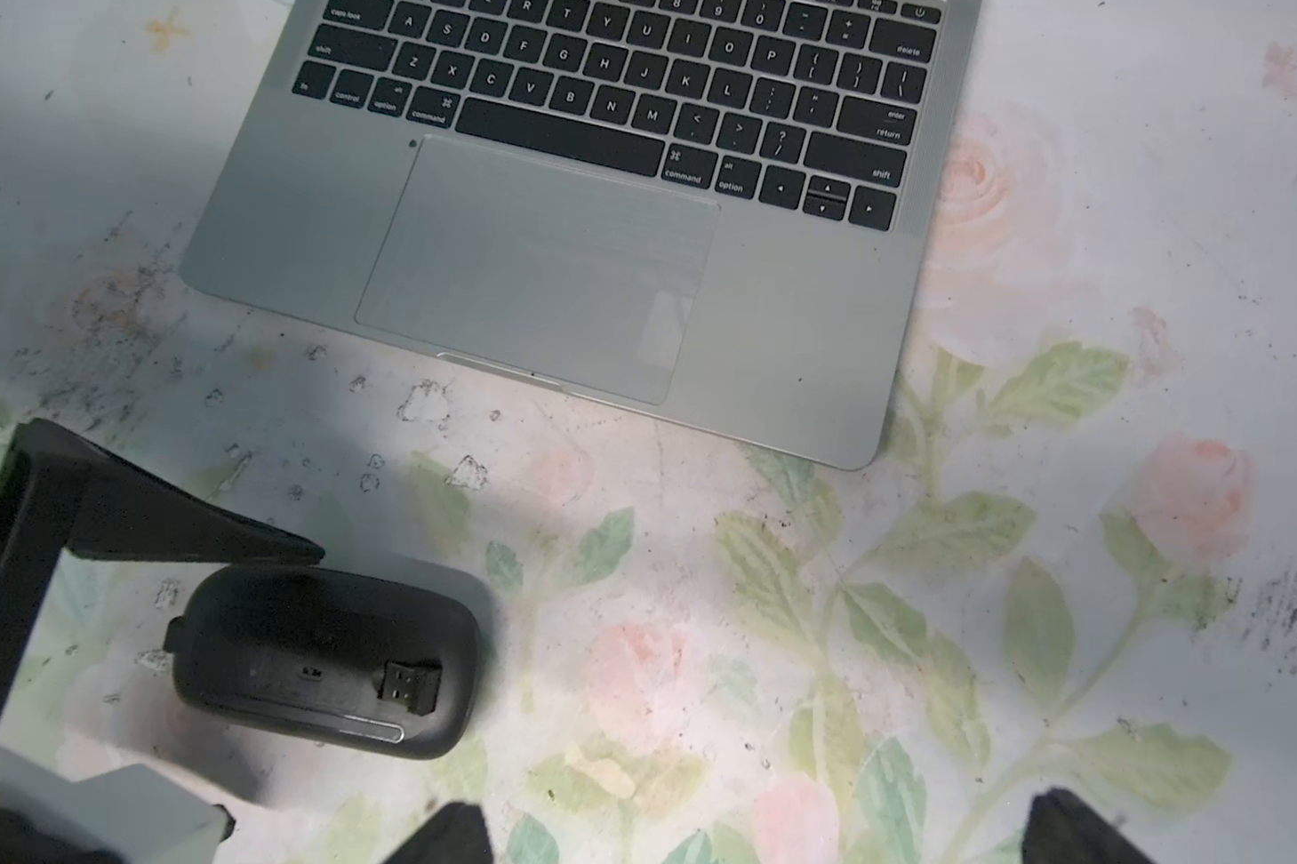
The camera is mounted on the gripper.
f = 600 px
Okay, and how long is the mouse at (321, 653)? 4.7 inches
